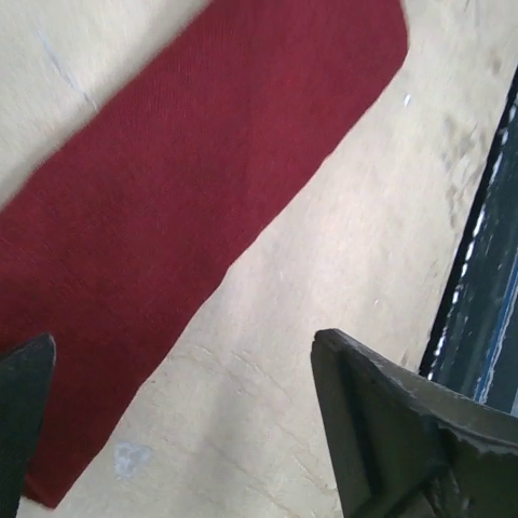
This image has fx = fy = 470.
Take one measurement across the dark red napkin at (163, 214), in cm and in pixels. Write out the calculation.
Real size ≈ 7.9 cm
Opposite edges: (70, 141), (228, 266)
Size in the image = √((228 − 70)² + (266 − 141)²) = 201 px
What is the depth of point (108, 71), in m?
0.184
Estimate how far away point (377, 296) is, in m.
0.280
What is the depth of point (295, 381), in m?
0.249
